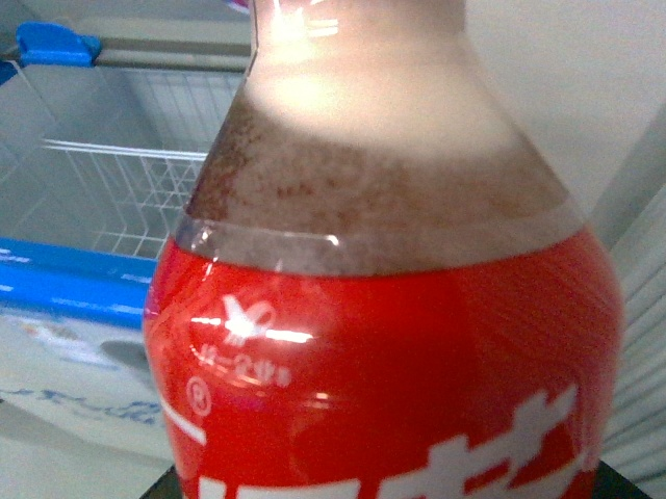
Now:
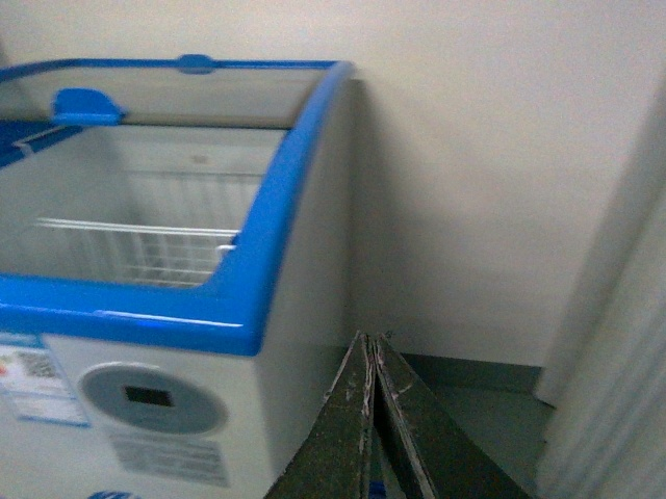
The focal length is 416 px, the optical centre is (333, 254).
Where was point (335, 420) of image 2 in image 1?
on the gripper
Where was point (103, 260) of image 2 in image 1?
[115, 175]
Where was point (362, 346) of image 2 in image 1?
on the gripper
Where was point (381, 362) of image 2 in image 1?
on the gripper
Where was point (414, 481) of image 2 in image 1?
on the gripper
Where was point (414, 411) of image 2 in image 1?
on the gripper
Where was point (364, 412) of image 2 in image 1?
on the gripper
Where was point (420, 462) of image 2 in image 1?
on the gripper
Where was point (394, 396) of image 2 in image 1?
on the gripper
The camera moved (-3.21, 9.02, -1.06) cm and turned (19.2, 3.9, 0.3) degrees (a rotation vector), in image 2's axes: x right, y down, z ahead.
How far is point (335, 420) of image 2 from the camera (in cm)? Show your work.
In image 1: it moves with the camera, so can't triangulate
Depth by eye ≈ 7.0 cm
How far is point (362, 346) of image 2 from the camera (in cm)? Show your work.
In image 1: it moves with the camera, so can't triangulate
Depth by eye ≈ 8.8 cm
